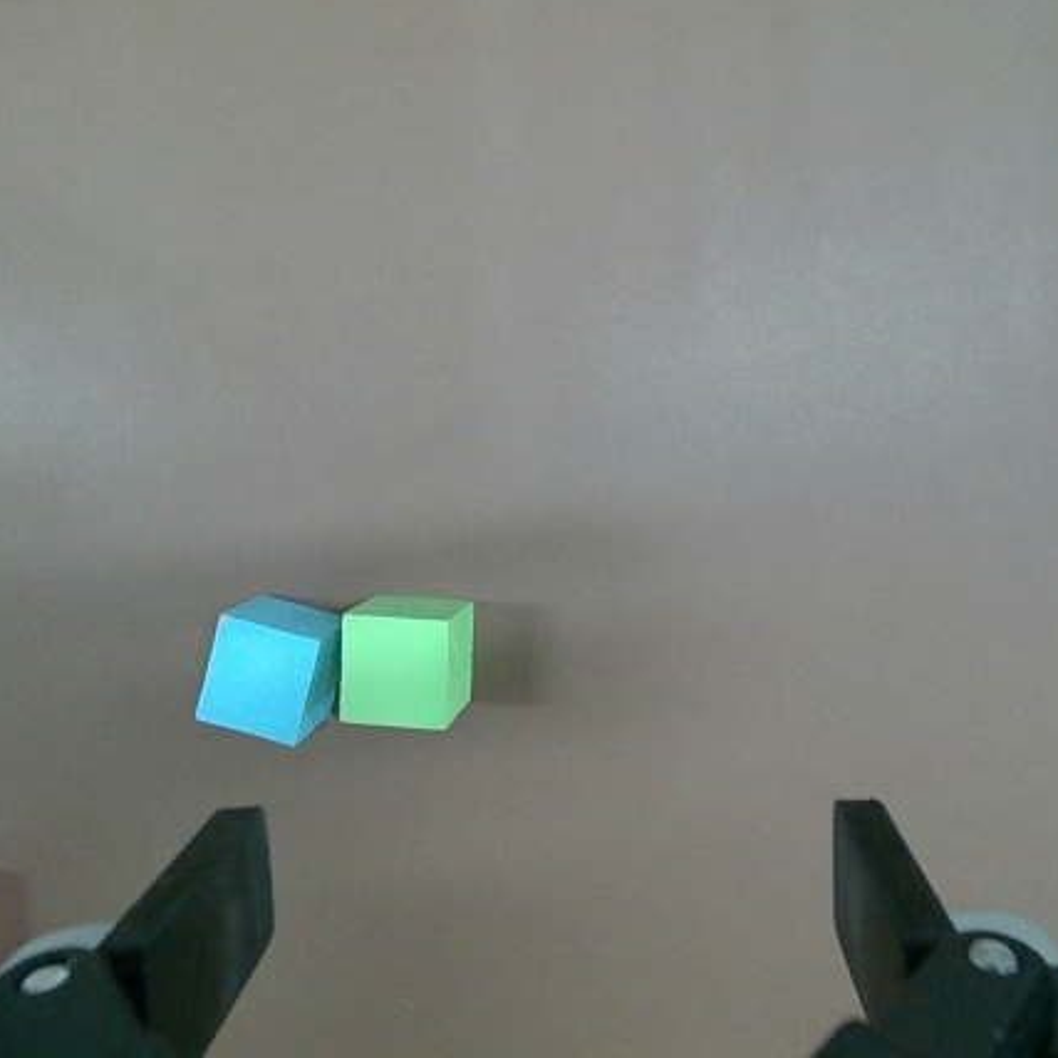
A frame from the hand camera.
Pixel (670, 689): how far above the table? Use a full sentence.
Relative to the table, the height of pixel (670, 689) is 0.0 centimeters.
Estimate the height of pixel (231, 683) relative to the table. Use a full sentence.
Pixel (231, 683) is 6.0 centimeters above the table.
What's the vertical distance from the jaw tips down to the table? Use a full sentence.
The tool tip's height over the table is 40.8 centimeters.
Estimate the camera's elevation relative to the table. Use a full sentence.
The camera is 56.9 centimeters above the table.
